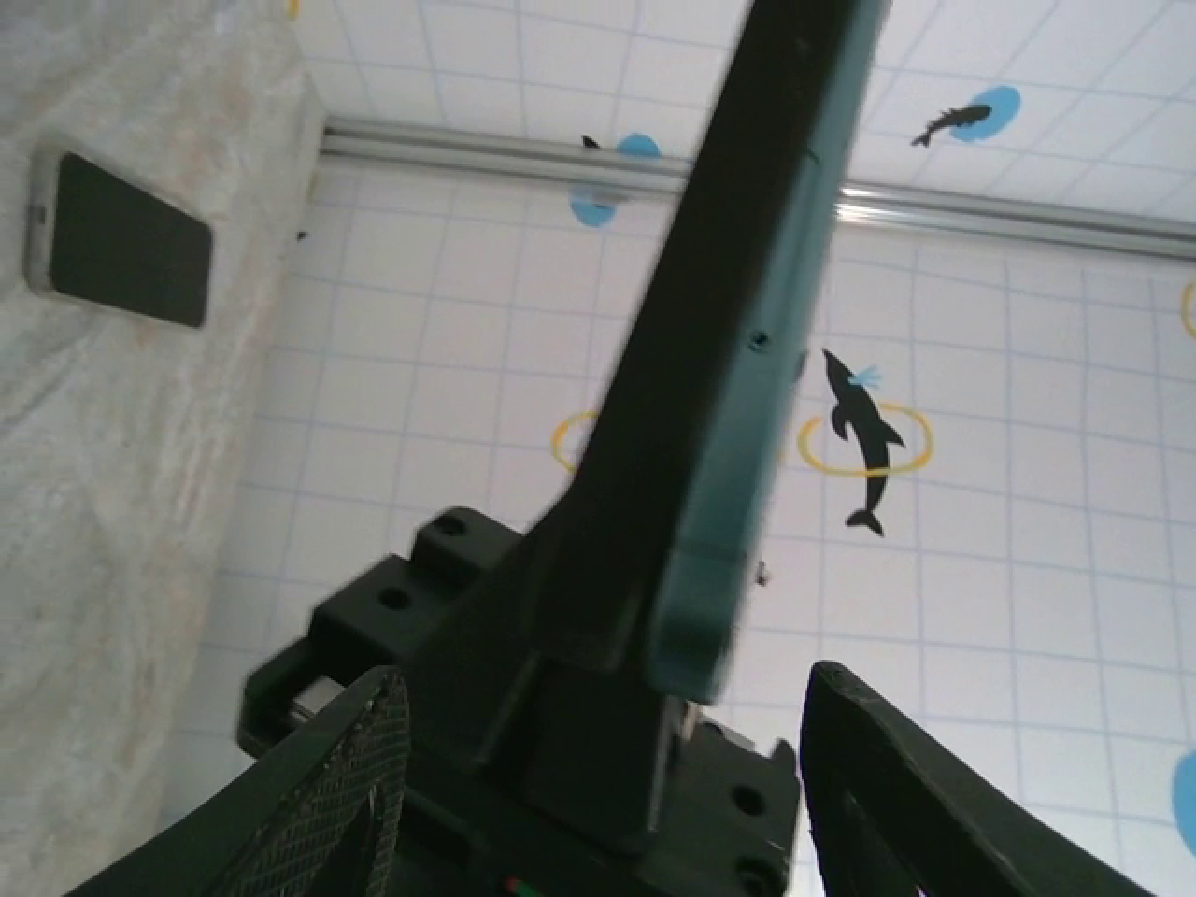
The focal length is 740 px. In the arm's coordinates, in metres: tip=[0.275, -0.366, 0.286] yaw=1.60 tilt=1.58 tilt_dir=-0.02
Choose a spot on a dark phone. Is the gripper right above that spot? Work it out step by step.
Dark phone: pixel (126, 251)
Spot straight below the gripper: left of the image
Gap right in the image ≈ -0.061 m (measured in the arm's xy plane; from this camera angle, the point appears right of the landing spot)
Gap up in the image ≈ -0.334 m
Image right, in the arm's axes = (cos(yaw), sin(yaw)) = (cos(1.60), sin(1.60)) = (-0.029, 1.000)
Image up, in the arm's axes = (-sin(yaw), cos(yaw)) = (-1.000, -0.029)
Move = gap right × image right + gap up × image up = -0.061 × (-0.029, 1.000) + (-0.334) × (-1.000, -0.029) = (0.336, -0.051) m
Target = tip + move = (0.275, -0.366) + (0.336, -0.051) = (0.611, -0.417) m
Length of the move = √(0.336² + (-0.051)²) = 0.340 m
Lined up (within 0.02 m)? 0.340 ≥ 0.02, so no
